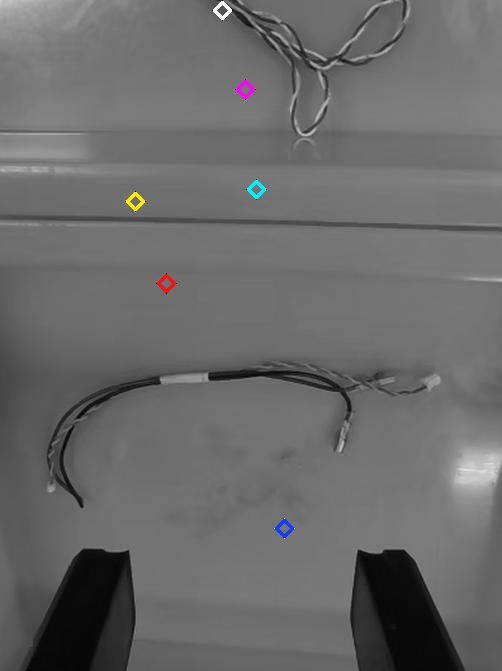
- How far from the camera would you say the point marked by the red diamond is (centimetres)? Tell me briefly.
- Roughly 21.4cm.
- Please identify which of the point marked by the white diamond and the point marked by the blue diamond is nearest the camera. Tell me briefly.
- The point marked by the white diamond is in front.
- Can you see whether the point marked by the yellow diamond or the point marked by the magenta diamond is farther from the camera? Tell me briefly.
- Farther: the point marked by the magenta diamond
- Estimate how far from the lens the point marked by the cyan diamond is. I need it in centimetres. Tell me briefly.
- I'd say 13.5cm.
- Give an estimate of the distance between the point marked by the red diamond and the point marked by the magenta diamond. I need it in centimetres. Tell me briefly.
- It comes to 8.3cm.
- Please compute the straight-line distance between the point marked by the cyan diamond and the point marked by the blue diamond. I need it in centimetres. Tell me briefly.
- About 19.9cm apart.
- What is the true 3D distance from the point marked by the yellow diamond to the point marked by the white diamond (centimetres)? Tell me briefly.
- Close to 8.4cm.
